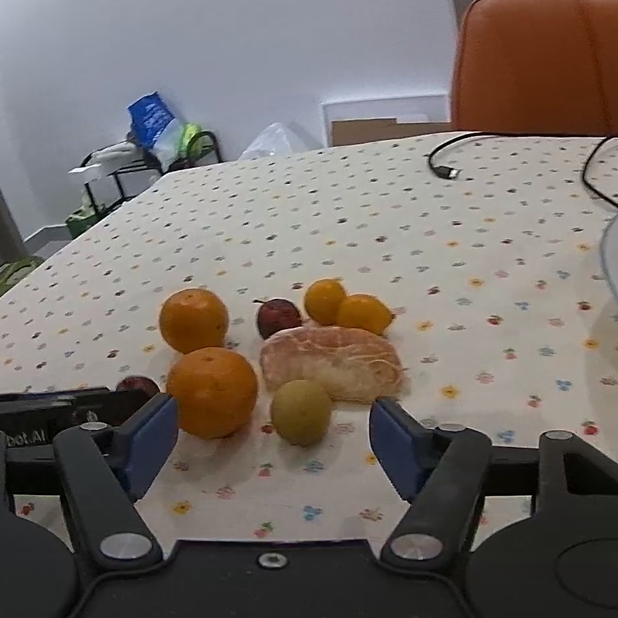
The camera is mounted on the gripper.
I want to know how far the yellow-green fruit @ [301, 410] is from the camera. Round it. 20 cm.
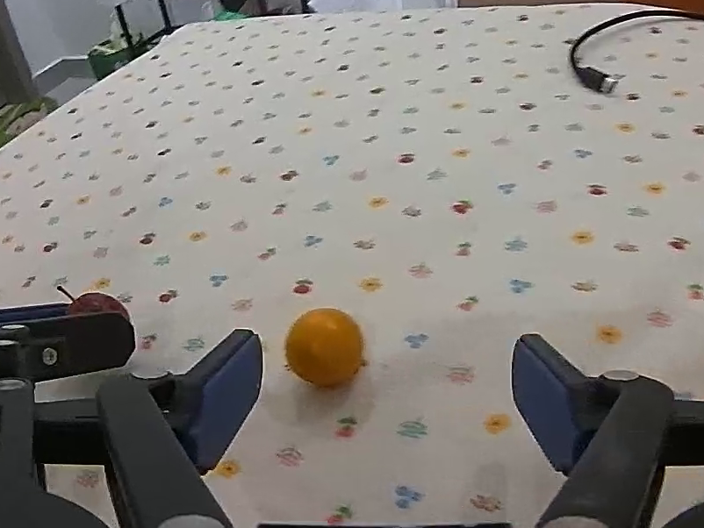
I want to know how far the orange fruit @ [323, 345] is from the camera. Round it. 19 cm.
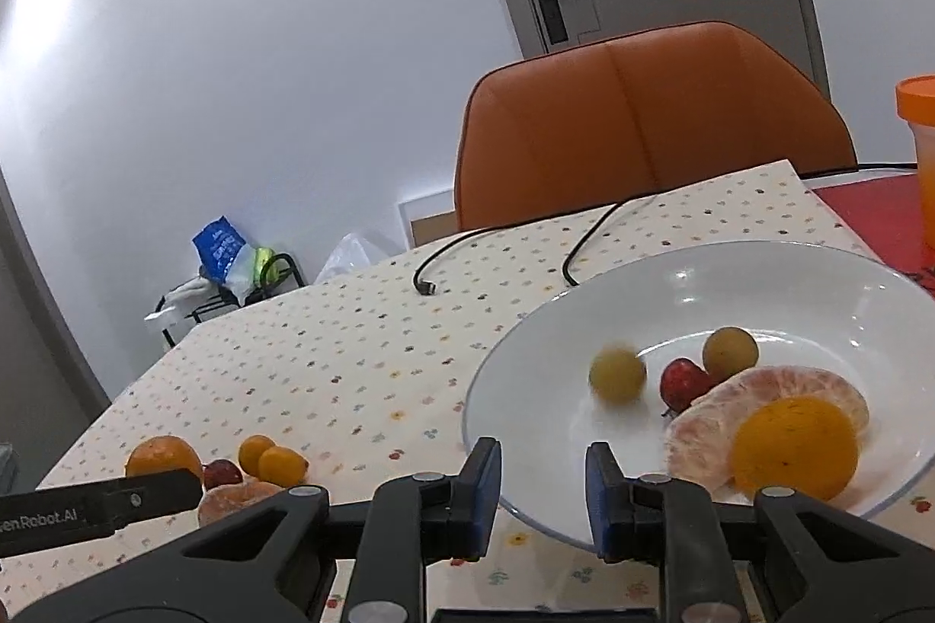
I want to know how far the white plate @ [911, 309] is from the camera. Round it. 21 cm.
